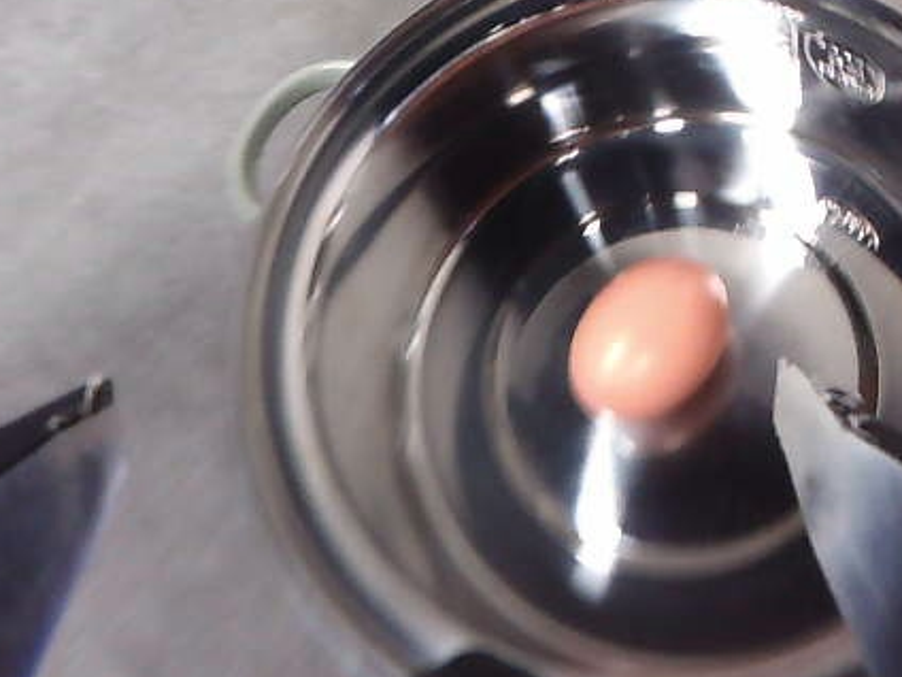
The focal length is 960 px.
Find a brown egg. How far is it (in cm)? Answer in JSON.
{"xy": [654, 335], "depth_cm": 29.8}
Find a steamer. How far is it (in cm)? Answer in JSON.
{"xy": [403, 96], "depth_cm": 31.9}
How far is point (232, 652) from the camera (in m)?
0.388
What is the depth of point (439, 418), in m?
0.342
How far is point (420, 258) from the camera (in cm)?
34.1
